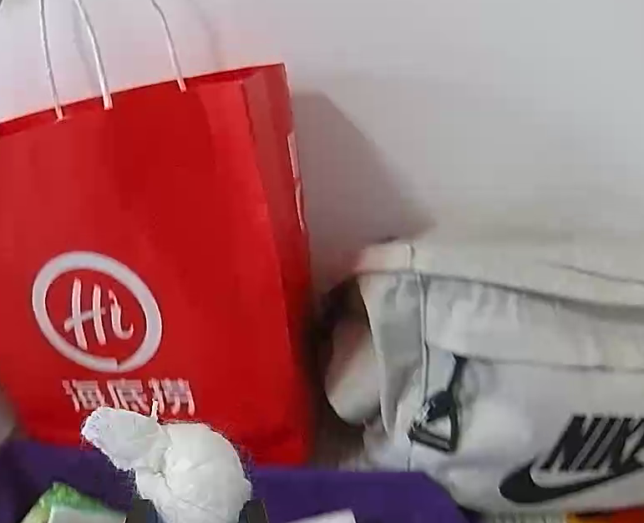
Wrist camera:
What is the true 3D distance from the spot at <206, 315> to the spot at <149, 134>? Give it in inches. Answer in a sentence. The estimated distance from the spot at <149, 134> to the spot at <206, 315> is 4.2 inches.
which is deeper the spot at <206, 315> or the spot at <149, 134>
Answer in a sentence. Of the pair the spot at <206, 315> and the spot at <149, 134>, the one farther out is the spot at <206, 315>.
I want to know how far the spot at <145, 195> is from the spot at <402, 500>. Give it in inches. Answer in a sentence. The segment joining the spot at <145, 195> and the spot at <402, 500> has a length of 9.2 inches.
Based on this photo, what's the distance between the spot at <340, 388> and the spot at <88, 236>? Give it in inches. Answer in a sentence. Taking depth into account, the spot at <340, 388> and the spot at <88, 236> are 7.4 inches apart.
